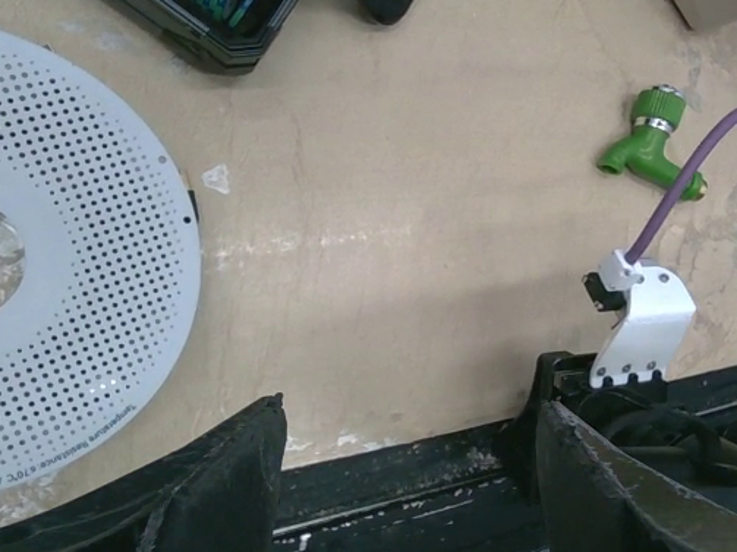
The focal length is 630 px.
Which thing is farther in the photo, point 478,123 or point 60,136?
point 478,123

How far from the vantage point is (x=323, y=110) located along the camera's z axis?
41.4cm

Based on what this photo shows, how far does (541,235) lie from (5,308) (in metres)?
0.34

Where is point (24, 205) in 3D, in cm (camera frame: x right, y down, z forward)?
(-14.7, -3.0, 29.1)

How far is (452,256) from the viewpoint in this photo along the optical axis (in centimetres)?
44.1

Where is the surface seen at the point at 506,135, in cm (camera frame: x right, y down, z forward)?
(10.3, -10.4, 46.3)

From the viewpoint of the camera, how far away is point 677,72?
534 millimetres

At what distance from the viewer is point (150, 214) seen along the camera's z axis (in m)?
0.31

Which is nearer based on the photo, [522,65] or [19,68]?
[19,68]

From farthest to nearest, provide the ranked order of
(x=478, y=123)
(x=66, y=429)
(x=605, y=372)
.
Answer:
(x=478, y=123), (x=605, y=372), (x=66, y=429)

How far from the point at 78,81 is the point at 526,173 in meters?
0.30

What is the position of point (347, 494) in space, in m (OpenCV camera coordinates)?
(-0.013, 0.141, 0.403)

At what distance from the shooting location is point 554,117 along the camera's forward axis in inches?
18.96

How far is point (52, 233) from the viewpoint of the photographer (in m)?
0.29

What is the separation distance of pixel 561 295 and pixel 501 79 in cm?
16.8

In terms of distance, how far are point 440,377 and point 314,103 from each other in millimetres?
199

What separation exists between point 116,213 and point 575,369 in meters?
0.26

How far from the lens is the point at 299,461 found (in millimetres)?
394

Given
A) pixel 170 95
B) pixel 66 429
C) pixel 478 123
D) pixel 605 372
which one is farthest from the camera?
pixel 478 123

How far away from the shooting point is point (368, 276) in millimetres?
417

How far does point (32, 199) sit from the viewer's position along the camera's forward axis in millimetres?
293

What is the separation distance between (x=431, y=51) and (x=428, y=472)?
0.29 m

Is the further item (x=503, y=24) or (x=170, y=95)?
(x=503, y=24)
